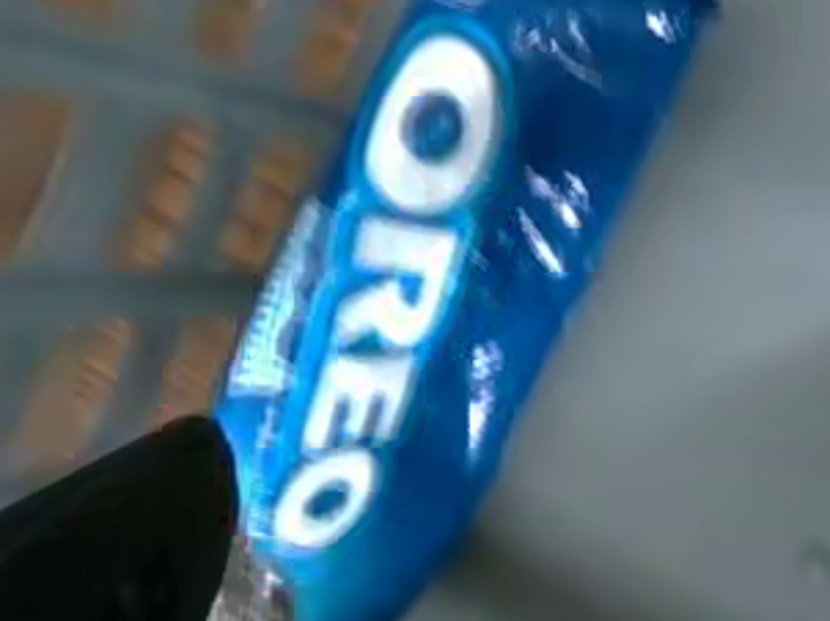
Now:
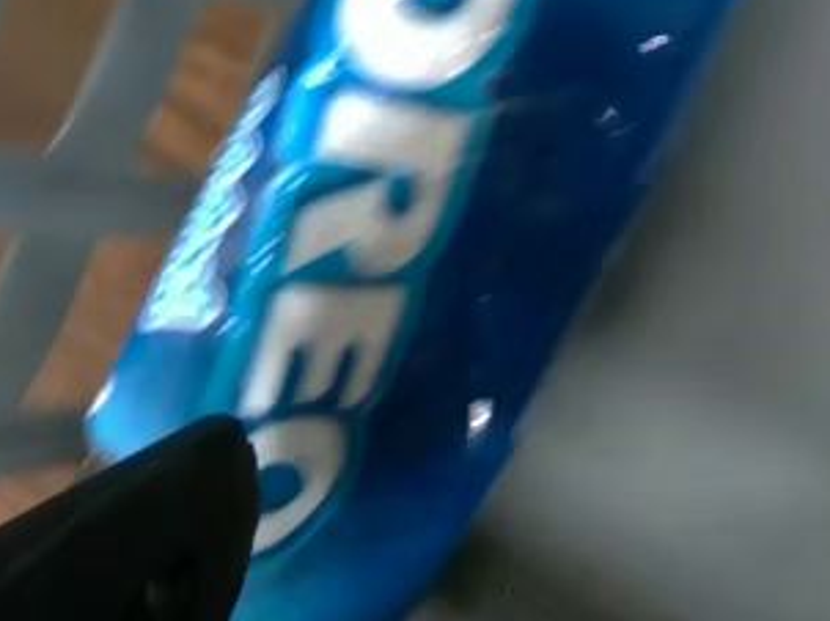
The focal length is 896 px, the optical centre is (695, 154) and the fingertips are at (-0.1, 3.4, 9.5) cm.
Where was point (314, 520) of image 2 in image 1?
[359, 526]
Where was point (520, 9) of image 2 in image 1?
[499, 153]
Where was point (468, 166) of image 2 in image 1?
[460, 267]
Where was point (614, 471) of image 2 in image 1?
[574, 486]
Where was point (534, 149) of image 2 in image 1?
[509, 252]
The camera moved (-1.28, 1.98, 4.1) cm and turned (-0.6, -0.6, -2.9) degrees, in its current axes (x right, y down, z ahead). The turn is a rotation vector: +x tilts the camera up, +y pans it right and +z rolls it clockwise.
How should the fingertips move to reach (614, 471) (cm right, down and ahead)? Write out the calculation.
Same point in image 1: (574, 486)
Lens distortion: small
Without the rotation = (574, 486) rotated by (0.6, 0.6, 2.9) degrees = (568, 469)
Parallax in x = 568 − 614 = -46 px
Pixels from centre = 568 − 695 = -127 px
Depth = (focal length × move right − pixels from centre × move ahead) / parallax = (896 × (-1.28) − (-127) × 4.1) / (-46) = (-1146.88 − (-520.7)) / (-46) = -626.18 / (-46) = 13.6 cm
Right of the camera = (x − centre x) × depth / focal length = (614 − 695) × 13.6 / 896 = -1.2 cm
Down from the camera = (y − centre y) × depth / focal length = (471 − 154) × 13.6 / 896 = 4.8 cm
Offset = (right, down, depth) − fingertips = (-1.2, 4.8, 13.6) − (-0.1, 3.4, 9.5) = (-1.1, 1.4, 4.1) cm
If I closed now, would that point be between the fingertips? no
